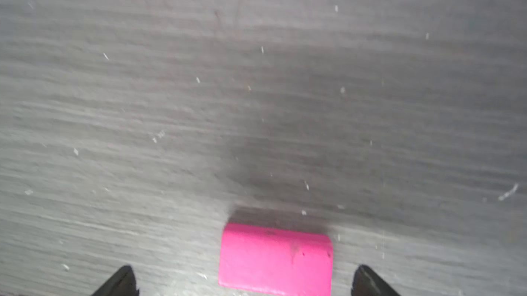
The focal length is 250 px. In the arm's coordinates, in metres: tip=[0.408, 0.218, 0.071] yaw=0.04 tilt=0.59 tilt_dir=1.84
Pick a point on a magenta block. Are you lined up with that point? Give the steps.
Magenta block: pixel (275, 262)
Where the gripper would land: (261, 245)
Gap right in the image ≈ 0.008 m
Gap up in the image ≈ -0.007 m
Image right, in the arm's axes = (cos(yaw), sin(yaw)) = (cos(0.04), sin(0.04)) = (0.999, 0.040)
Image up, in the arm's axes = (-sin(yaw), cos(yaw)) = (-0.040, 0.999)
Move = gap right · image right + gap up · image up = 0.008 · (0.999, 0.040) + (-0.007) · (-0.040, 0.999) = (0.008, -0.007) m
Goal = tip + move = (0.408, 0.218) + (0.008, -0.007) = (0.416, 0.211) m
Distance to move = √(0.008² + (-0.007)²) = 0.011 m
Lined up (within 0.02 m)? 0.011 < 0.02, so yes
